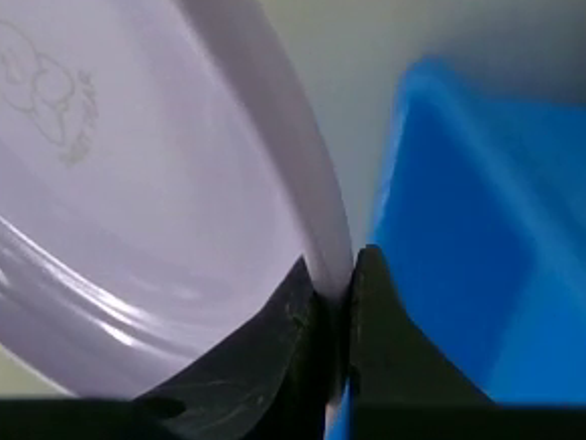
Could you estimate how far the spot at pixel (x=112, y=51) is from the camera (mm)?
Roughly 146mm
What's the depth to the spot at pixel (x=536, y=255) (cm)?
Roughly 61.2cm
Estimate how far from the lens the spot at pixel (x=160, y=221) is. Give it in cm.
Roughly 17.6cm
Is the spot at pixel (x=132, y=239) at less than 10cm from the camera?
No
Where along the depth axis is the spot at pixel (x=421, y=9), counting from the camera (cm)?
Roughly 49.3cm
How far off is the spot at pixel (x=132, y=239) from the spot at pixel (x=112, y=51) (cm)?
Roughly 5.5cm
